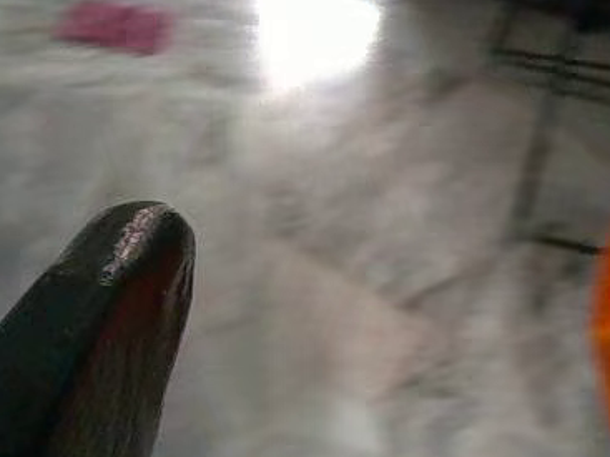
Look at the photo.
Question: Find the distance between pixel column 309, row 404 and the camera. (Unit: meters)
Answer: about 0.963 metres

Question: How far would I have to move to get from pixel column 22, row 351 to pixel column 92, row 343 in a straight line? (Unit: meters)
Answer: about 0.006 metres

Question: If you stretched a string from pixel column 88, row 396 straight to pixel column 309, row 404, how long would it be? (Unit: meters)
Answer: about 0.926 metres

Question: How far from the camera would you say pixel column 474, row 404 is? (Unit: meters)
Answer: about 0.990 metres

Question: Estimate the camera's range to pixel column 88, row 396. (Unit: meters)
Answer: about 0.067 metres

Question: What's the spatial distance between pixel column 474, row 404 and pixel column 431, row 386? (Unit: meters)
Answer: about 0.069 metres

Question: I want to know how far pixel column 431, row 386 is from the camera. (Unit: meters)
Answer: about 1.007 metres

Question: How much distance separates the camera from pixel column 92, row 343? (Unit: meters)
Answer: about 0.068 metres

